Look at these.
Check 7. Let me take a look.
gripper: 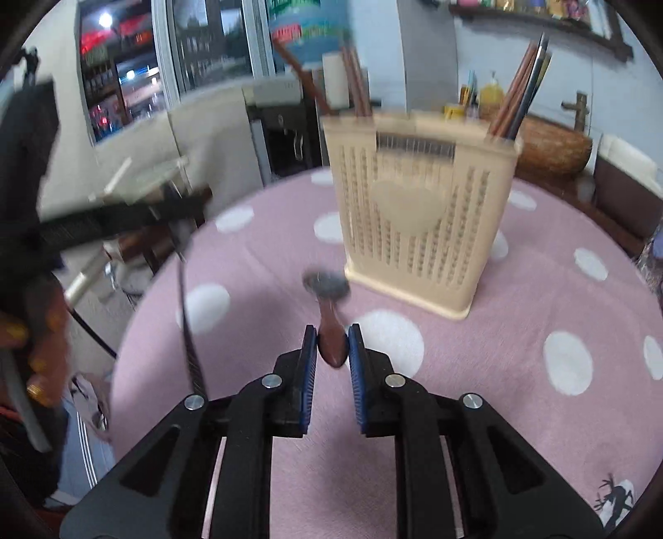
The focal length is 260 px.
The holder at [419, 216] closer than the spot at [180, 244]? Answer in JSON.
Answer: {"answer": false}
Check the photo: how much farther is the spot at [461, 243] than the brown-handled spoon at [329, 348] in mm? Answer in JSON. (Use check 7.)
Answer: {"answer_mm": 43}
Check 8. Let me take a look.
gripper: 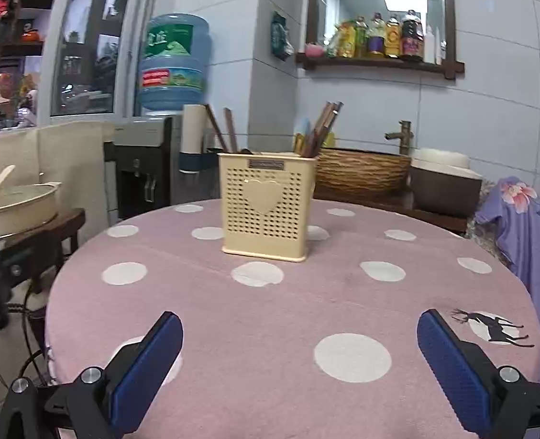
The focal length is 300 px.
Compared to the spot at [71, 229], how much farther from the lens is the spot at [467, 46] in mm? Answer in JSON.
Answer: {"answer_mm": 348}
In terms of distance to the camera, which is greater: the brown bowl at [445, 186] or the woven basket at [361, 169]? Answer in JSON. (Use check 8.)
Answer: {"answer": "woven basket"}
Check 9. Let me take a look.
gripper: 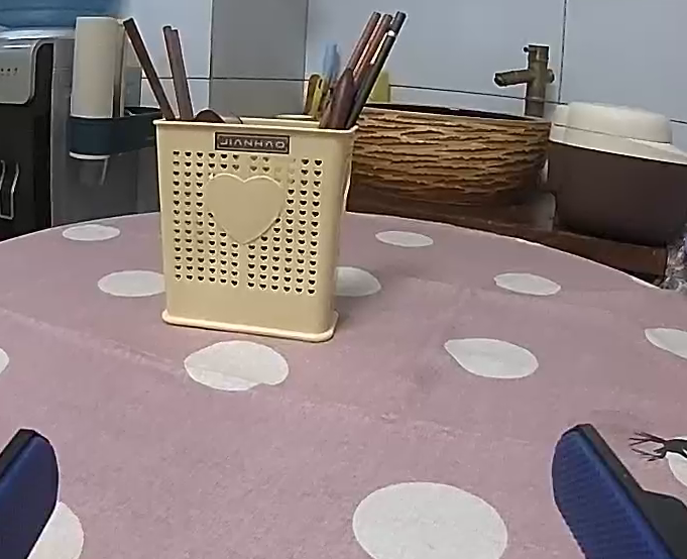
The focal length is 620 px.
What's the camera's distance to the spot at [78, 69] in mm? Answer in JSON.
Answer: {"answer_mm": 886}
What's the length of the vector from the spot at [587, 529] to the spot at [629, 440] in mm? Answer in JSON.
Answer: {"answer_mm": 277}
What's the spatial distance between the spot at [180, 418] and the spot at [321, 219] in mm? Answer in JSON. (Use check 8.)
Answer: {"answer_mm": 548}
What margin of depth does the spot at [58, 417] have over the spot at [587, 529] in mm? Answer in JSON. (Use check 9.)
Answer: {"answer_mm": 221}
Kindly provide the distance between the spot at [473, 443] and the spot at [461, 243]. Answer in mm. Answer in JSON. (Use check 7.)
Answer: {"answer_mm": 141}
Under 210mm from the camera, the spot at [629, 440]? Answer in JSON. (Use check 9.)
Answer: {"answer": false}
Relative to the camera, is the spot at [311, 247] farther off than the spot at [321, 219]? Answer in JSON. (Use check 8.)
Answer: {"answer": false}
